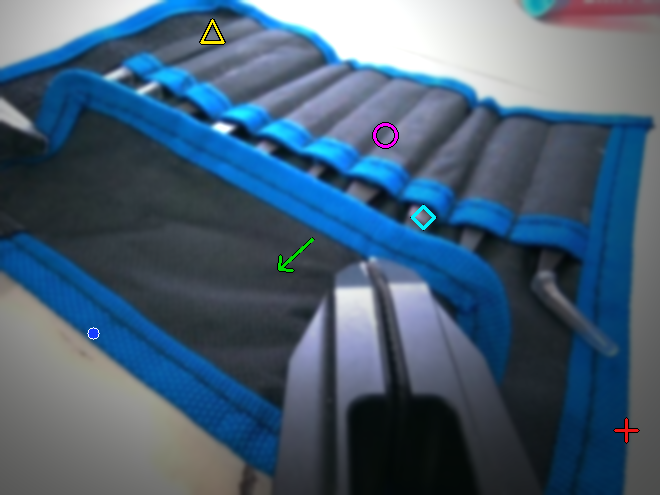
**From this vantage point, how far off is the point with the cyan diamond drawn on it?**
12.1 cm

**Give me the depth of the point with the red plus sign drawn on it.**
8.0 cm

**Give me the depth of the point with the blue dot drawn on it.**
9.2 cm

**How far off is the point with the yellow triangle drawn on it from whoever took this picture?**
19.6 cm

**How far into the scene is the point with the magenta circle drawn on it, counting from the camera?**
15.0 cm

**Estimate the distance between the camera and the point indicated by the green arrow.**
10.8 cm

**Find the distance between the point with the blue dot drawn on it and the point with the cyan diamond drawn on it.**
9.2 cm

